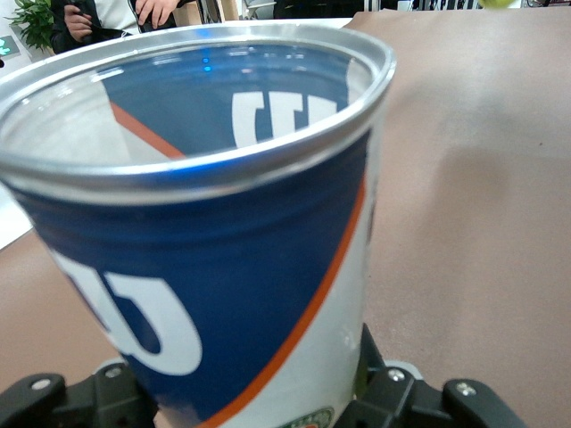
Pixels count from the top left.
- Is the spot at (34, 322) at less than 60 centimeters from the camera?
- yes
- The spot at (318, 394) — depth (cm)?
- 10.9 centimeters
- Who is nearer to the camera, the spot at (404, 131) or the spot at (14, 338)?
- the spot at (14, 338)
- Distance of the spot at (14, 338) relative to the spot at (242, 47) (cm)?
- 29.7 centimeters
